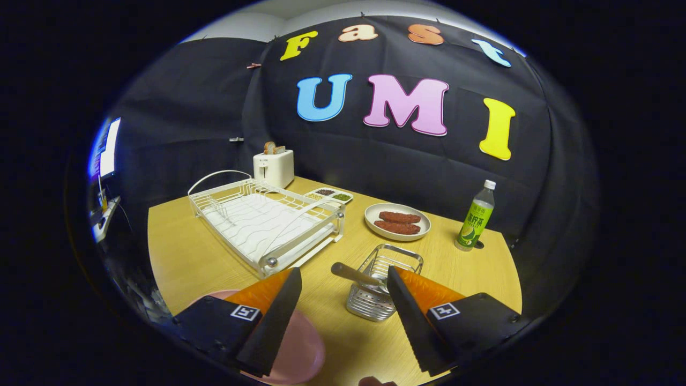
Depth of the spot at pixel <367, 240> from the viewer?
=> 0.415 meters
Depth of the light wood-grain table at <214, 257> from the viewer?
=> 0.274 meters
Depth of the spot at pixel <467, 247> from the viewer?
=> 0.361 meters
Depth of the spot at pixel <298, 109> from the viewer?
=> 0.770 meters
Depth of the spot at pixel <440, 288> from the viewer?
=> 0.093 meters
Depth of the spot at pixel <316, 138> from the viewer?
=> 0.783 meters
